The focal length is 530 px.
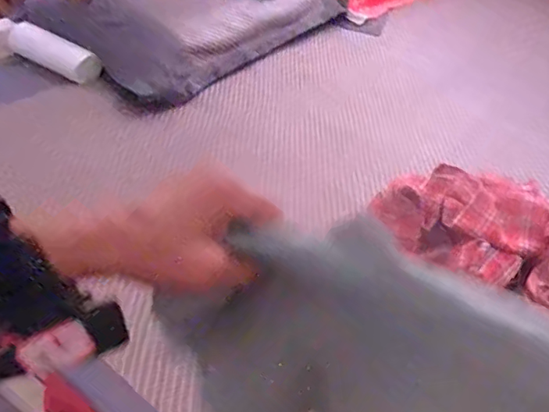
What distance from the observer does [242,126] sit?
118.1 cm

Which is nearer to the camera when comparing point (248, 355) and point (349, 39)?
point (248, 355)

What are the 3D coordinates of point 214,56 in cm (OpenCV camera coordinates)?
(-11.4, -29.4, 109.2)

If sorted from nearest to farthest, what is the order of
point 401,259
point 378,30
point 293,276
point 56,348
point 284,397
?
point 401,259 → point 56,348 → point 293,276 → point 284,397 → point 378,30

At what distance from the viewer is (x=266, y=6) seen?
1.225m

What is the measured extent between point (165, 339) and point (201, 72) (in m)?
0.787

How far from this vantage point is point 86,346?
1.067ft

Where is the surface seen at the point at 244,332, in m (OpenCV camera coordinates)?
(-0.022, 0.095, 0.399)

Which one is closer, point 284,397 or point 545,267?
point 284,397

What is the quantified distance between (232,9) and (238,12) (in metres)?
0.014

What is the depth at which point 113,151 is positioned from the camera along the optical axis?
1.104 meters

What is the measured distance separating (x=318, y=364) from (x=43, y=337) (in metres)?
0.211

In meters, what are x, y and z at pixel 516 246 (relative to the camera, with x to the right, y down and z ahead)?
(0.333, 0.055, 0.693)

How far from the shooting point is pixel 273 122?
3.970 ft

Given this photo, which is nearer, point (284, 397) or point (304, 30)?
point (284, 397)

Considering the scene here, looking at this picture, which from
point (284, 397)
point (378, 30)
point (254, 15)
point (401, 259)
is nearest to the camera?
point (401, 259)

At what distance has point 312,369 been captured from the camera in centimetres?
42.9

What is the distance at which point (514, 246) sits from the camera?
0.692 meters

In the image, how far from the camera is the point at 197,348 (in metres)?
0.392

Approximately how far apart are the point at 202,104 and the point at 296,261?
787 mm

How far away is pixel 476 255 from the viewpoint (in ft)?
2.140

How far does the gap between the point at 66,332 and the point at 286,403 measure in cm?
19.7

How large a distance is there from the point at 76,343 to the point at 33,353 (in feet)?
0.070
